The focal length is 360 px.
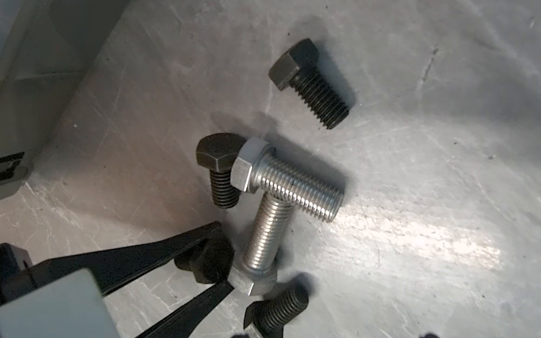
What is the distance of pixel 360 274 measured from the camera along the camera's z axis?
0.575 feet

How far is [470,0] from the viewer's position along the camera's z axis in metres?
0.116

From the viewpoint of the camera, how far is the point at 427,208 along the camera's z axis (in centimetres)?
14.7

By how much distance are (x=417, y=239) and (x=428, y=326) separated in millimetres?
41

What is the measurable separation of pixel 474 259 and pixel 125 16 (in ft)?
0.689

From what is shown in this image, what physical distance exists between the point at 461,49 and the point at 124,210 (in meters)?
0.224

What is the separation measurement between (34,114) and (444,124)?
0.232 meters

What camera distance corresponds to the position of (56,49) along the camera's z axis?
0.656 ft

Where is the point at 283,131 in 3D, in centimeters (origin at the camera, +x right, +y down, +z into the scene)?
(0.8, -1.8, 17.6)

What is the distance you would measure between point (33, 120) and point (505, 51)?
0.846ft

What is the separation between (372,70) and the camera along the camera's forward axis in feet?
0.472

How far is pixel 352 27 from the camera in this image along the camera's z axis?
0.470 feet

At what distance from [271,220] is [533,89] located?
12.2 centimetres

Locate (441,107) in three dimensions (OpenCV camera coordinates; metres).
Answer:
(0.068, -0.023, 0.132)

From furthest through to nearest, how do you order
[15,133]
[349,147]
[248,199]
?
[15,133] > [248,199] > [349,147]

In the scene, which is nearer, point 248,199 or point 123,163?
point 248,199

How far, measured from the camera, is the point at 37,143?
0.274 m

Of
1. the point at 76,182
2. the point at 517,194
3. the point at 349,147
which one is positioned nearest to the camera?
the point at 517,194

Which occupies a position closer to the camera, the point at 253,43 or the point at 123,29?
the point at 253,43

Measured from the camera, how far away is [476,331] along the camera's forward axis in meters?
0.150

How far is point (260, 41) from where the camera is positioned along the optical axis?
0.555ft

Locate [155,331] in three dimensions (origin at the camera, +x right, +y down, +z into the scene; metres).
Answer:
(-0.048, 0.066, 0.175)
